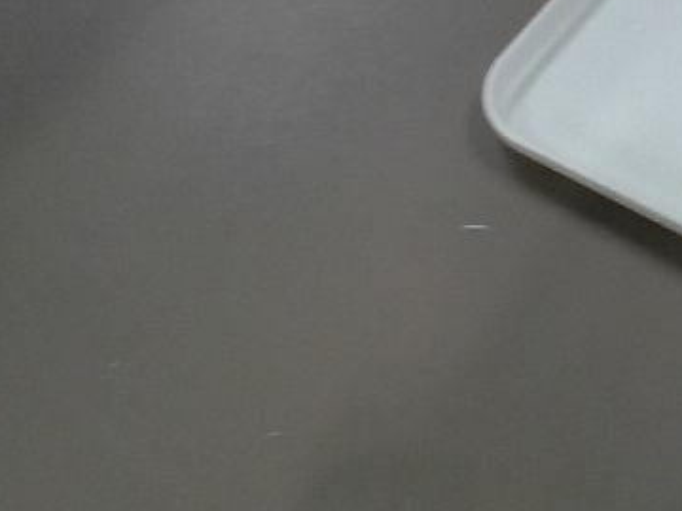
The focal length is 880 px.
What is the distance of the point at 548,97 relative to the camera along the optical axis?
0.38 metres

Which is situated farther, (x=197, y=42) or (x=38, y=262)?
(x=197, y=42)

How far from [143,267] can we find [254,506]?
0.408 ft

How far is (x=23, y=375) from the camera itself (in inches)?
15.12

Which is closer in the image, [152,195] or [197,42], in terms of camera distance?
[152,195]

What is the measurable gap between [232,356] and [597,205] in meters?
0.16

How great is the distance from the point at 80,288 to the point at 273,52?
5.76 inches

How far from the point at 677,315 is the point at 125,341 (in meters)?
0.22

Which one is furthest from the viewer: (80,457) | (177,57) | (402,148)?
(177,57)

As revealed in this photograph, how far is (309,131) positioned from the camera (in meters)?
0.41

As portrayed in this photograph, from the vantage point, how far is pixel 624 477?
29.0 cm

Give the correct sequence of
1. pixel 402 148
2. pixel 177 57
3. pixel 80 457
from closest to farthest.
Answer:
1. pixel 80 457
2. pixel 402 148
3. pixel 177 57

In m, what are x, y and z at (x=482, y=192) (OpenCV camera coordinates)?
(0.059, -0.027, 0.365)

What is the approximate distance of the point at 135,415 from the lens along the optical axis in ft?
1.18

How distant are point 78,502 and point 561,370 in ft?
0.63

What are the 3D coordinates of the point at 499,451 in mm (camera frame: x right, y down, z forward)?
(57, 70, 308)

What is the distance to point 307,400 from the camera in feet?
1.11

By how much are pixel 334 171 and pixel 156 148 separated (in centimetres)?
9.2

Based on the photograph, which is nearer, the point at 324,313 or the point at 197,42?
the point at 324,313

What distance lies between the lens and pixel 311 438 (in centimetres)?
33.2

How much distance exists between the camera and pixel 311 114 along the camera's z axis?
1.356ft

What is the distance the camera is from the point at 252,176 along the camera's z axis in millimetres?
404

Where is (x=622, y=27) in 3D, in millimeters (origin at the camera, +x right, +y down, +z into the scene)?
(126, -102, 387)
